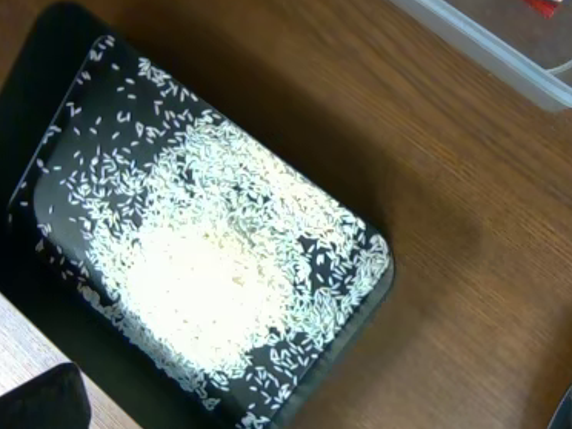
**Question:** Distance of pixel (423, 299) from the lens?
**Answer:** 28.9 centimeters, roughly.

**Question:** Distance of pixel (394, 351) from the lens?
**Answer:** 29.7 centimeters, roughly.

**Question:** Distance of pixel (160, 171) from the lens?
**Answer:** 34.3 centimeters, roughly.

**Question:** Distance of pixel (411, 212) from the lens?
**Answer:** 28.9 centimeters, roughly.

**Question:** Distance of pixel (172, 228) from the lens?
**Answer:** 34.2 centimeters, roughly.

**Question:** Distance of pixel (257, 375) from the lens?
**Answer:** 32.7 centimeters, roughly.

